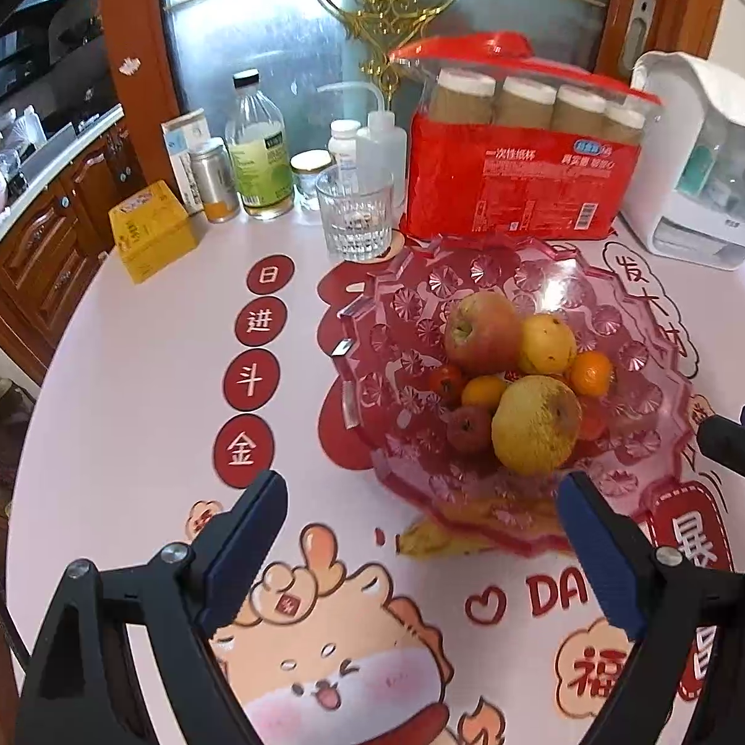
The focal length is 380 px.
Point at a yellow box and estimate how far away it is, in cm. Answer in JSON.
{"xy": [149, 224], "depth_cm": 36.9}
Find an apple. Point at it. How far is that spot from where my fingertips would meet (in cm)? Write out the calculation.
Where the fingertips would meet: at (416, 473), depth ~ 13.1 cm
Apple: at (483, 333), depth ~ 27.8 cm
Forward = object depth - fingertip depth = 27.8 - 13.1 = 14.7 cm
Right of the fingertips ~ 4.9 cm
Down from the fingertips ~ -6.5 cm
Straight-line distance = sqrt(forward**2 + right**2 + down**2) = sqrt(14.7**2 + 4.9**2 + (-6.5)**2) = 16.8 cm
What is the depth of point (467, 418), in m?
0.261
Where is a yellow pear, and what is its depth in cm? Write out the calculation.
Position in the image: (538, 417)
Edge pixels: (516, 473), (555, 379)
Size in the image = sqrt((555 - 516)**2 + (473 - 379)**2) = 102 px
Real size ~ 6.8 cm
Depth = focal length * real size / size in the image = 380 * 6.8 / 102 = 25.3 cm
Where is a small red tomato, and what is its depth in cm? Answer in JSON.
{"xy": [445, 381], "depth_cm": 28.4}
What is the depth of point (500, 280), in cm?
34.1
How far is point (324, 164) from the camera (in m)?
0.406
